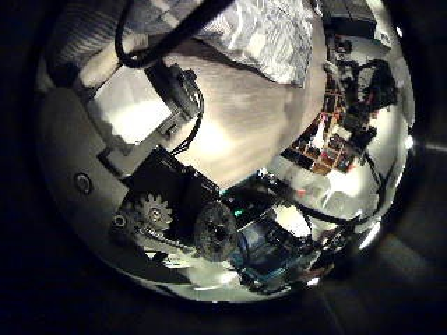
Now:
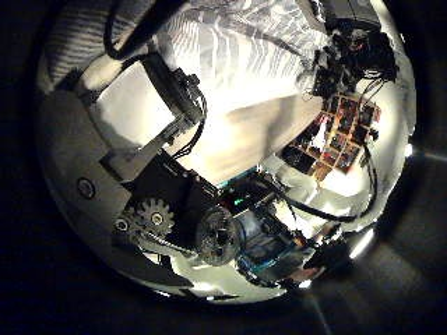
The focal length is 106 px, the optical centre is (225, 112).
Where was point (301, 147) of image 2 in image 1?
[298, 148]
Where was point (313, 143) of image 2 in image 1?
[312, 143]
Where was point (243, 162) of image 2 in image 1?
[247, 164]
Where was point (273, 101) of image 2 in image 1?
[282, 81]
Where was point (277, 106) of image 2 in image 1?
[286, 90]
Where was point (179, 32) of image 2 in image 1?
out of view
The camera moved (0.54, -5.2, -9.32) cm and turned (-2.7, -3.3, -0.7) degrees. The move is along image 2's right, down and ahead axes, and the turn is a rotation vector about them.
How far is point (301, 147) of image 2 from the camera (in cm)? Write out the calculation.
Same point in image 1: (298, 148)
Lens distortion: too large to triangulate
Depth ≈ 216.5 cm
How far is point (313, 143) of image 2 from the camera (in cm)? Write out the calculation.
Same point in image 1: (312, 143)
Lens distortion: too large to triangulate
Depth ≈ 123.5 cm
